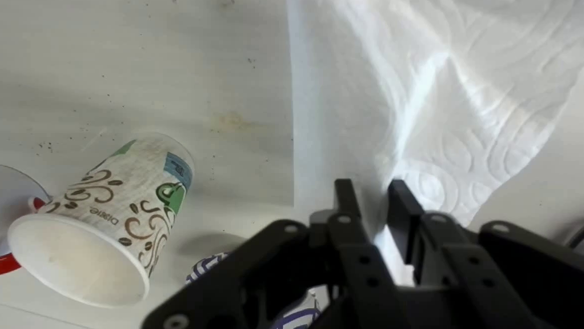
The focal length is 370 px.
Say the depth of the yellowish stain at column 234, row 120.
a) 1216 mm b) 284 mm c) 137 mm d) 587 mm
b

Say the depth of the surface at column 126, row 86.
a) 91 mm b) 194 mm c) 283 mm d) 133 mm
c

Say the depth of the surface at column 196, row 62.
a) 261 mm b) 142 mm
a

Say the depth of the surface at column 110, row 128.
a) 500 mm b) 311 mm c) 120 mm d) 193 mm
b

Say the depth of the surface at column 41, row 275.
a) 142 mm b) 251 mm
b

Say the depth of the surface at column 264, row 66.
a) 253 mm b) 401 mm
a

